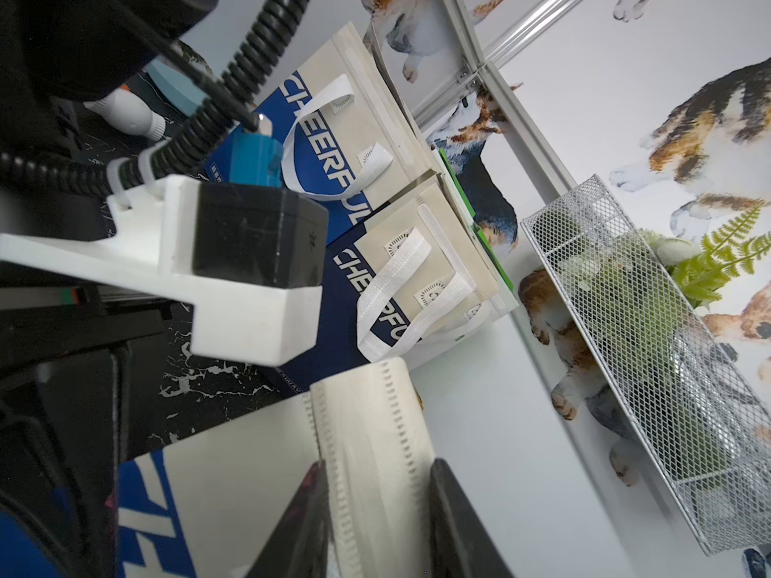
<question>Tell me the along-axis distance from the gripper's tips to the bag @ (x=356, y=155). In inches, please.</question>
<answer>Roughly 14.0 inches</answer>
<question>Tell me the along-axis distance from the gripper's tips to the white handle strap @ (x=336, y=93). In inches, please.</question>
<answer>Roughly 14.7 inches</answer>
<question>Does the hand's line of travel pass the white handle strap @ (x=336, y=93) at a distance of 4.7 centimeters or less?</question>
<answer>No</answer>
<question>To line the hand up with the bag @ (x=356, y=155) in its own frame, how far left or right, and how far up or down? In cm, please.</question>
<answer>Left: 3.3 centimeters, then up: 4.2 centimeters</answer>
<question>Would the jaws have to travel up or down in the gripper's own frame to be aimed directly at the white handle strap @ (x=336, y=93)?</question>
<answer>Up</answer>
